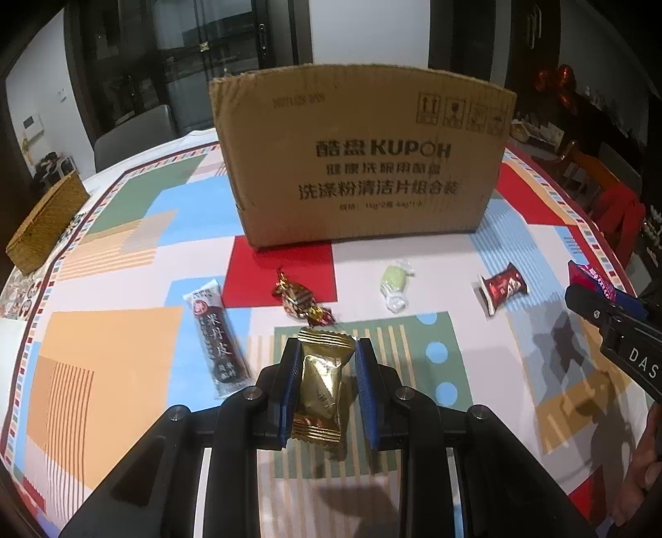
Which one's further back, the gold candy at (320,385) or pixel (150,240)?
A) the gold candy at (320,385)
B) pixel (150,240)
B
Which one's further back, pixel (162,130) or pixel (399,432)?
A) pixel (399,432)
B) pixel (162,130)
B
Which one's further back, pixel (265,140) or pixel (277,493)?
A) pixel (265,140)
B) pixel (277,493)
A
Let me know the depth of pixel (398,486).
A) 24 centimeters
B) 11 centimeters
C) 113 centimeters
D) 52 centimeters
B
